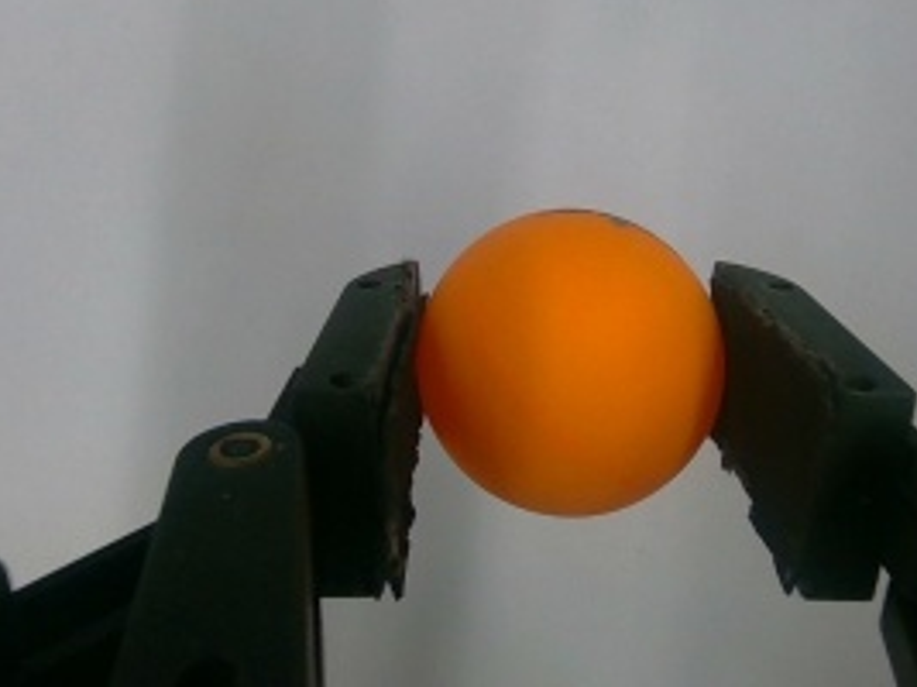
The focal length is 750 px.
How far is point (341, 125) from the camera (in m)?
0.242
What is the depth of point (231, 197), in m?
0.246
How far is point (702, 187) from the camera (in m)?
0.227
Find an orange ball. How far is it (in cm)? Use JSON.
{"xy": [568, 352], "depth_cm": 7.6}
